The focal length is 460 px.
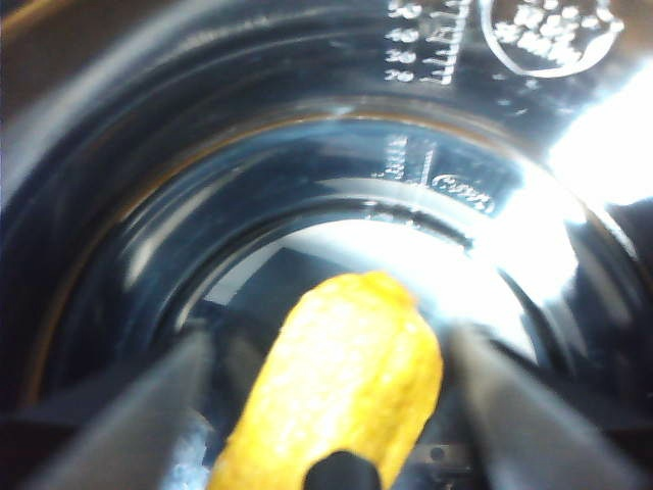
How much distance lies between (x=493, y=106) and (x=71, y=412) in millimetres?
104

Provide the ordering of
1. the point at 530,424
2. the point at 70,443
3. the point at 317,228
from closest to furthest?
the point at 70,443
the point at 530,424
the point at 317,228

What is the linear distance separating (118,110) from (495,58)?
7.9 centimetres

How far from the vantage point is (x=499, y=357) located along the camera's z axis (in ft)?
0.348

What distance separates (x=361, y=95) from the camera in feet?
0.365

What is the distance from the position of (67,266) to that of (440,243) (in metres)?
0.101

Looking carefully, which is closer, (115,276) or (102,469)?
(102,469)

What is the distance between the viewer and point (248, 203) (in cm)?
13.3

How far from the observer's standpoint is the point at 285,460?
0.091 m

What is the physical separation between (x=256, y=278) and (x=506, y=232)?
7.4cm

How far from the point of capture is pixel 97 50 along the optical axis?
8.7cm

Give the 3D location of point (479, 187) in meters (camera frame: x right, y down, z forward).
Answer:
(0.039, -0.015, 0.126)

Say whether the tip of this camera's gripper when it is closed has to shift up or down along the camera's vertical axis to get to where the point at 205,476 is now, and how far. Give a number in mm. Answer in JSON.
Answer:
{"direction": "down", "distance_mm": 34}

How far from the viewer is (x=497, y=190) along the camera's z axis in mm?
124

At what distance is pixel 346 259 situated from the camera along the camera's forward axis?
140mm

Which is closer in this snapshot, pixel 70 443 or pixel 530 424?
pixel 70 443

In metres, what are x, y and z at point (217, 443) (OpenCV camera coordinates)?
(-0.031, 0.054, 0.125)

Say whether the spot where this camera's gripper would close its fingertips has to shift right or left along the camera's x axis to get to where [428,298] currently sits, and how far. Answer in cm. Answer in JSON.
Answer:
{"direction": "right", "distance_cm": 2.8}

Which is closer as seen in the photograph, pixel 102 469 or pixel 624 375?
pixel 102 469

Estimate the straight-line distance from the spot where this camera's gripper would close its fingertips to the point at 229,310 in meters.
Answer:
0.034

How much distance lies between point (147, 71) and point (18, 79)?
0.074 ft

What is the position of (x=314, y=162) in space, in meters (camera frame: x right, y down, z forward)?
(-0.006, -0.022, 0.128)

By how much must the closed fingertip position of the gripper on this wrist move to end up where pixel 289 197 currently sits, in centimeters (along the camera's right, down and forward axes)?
(-1.3, -4.0, 0.2)

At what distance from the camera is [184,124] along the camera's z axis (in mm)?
109

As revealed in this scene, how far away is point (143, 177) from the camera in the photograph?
4.46 inches

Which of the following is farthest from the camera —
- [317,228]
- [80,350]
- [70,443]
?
[317,228]
